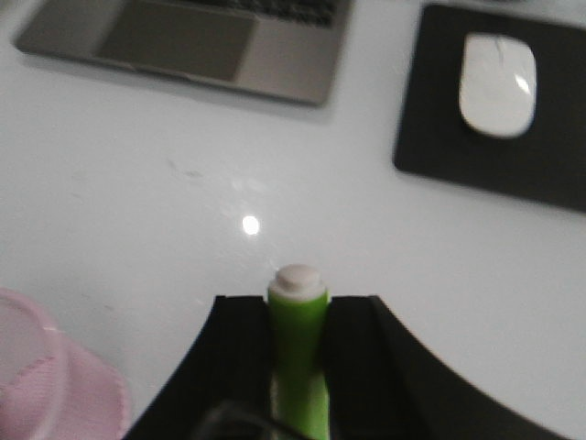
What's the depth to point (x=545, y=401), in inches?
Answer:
10.7 inches
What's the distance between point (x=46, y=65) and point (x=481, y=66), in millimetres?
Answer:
400 millimetres
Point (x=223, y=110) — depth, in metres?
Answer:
0.402 metres
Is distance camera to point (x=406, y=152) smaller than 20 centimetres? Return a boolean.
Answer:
False
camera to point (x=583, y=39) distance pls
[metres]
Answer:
0.438 metres
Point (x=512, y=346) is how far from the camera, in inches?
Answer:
11.4 inches
